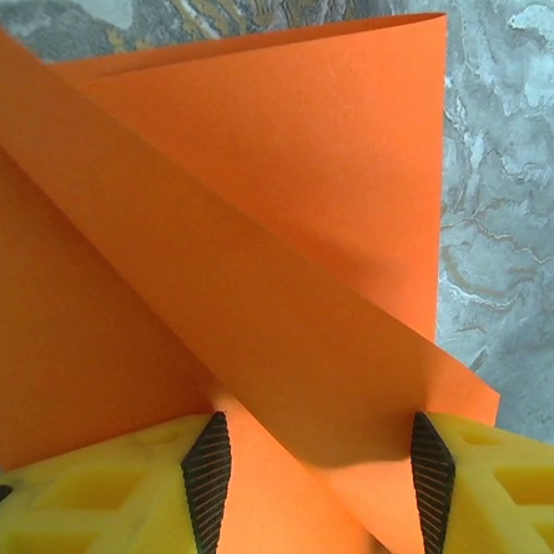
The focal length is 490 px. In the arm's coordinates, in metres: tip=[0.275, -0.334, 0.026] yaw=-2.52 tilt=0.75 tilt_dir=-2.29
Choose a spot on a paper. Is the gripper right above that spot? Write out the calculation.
Paper: pixel (240, 186)
Going straight down, the gripper lands at: (318, 439)
Gap right in the picture ≈ -0.010 m
Gap up in the picture ≈ 0.048 m
Picture right, in the arm's axes = (cos(yaw), sin(yaw)) = (cos(-2.52), sin(-2.52)) = (-0.813, -0.582)
Picture up, in the arm's axes = (-sin(yaw), cos(yaw)) = (0.582, -0.813)
Move = gap right · picture right + gap up · picture up = -0.010 · (-0.813, -0.582) + 0.048 · (0.582, -0.813) = (0.036, -0.033) m
Goal = tip + move = (0.275, -0.334) + (0.036, -0.033) = (0.311, -0.367) m
Length of the move = √(0.036² + (-0.033)²) = 0.049 m
Lined up (within 0.02 m)? 0.049 ≥ 0.02, so no
